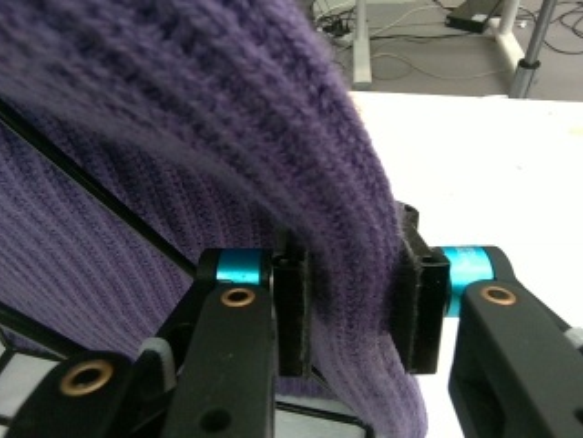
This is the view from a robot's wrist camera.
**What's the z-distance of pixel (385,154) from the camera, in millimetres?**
~287 mm.

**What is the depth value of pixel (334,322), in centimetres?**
~9.0 cm.

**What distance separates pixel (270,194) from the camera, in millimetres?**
~79 mm.

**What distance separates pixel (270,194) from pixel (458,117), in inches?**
~12.2 in.

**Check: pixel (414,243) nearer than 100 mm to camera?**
Yes.

